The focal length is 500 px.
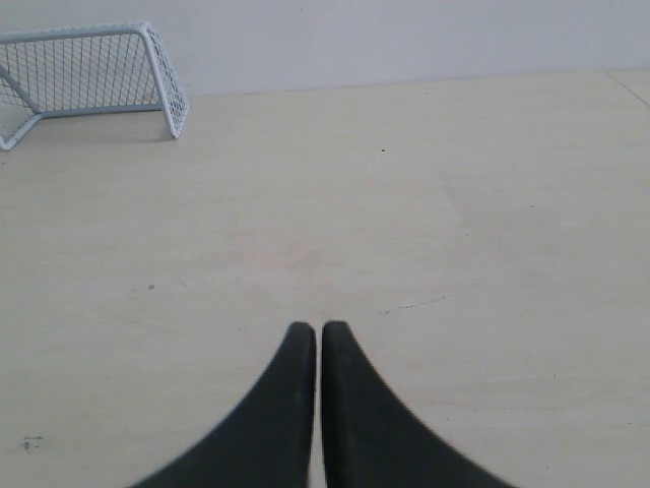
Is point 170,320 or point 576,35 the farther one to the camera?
point 576,35

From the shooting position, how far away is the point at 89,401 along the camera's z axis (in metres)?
0.311

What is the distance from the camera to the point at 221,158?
55.1 centimetres

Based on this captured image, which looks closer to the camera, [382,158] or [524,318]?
[524,318]

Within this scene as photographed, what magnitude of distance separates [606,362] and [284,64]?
508mm

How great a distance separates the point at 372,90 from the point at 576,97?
9.81 inches

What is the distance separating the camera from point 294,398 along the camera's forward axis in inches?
3.23

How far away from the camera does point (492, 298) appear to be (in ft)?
1.167

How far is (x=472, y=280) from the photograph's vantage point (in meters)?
0.371

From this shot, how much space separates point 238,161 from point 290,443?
49.3 cm

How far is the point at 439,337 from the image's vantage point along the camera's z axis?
0.331m

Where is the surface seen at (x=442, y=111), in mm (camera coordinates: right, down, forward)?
(144, -135, 606)

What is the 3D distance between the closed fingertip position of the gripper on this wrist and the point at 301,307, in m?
0.243

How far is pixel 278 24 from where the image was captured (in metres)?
0.624

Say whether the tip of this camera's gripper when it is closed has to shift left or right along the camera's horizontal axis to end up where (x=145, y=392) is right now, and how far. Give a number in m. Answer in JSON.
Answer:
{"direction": "left", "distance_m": 0.110}

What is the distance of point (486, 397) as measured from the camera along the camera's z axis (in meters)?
0.294

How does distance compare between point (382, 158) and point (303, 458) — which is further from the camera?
point (382, 158)

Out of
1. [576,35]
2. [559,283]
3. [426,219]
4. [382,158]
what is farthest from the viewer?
[576,35]

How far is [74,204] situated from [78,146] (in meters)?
0.134

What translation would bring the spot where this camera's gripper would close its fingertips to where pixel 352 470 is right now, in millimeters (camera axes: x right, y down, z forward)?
(4, -1, -58)

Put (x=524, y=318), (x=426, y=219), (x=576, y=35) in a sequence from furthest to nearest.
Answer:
(x=576, y=35) → (x=426, y=219) → (x=524, y=318)

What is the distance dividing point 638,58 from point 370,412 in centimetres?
74.1

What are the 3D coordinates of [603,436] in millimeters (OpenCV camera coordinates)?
(150, 114, 270)

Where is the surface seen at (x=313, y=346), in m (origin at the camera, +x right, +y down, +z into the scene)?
(-0.002, 0.025, 0.104)

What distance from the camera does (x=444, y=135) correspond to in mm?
555

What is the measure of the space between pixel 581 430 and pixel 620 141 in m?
0.355

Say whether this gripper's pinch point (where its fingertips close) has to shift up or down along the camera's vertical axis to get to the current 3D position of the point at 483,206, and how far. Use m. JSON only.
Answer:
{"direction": "up", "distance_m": 0.047}
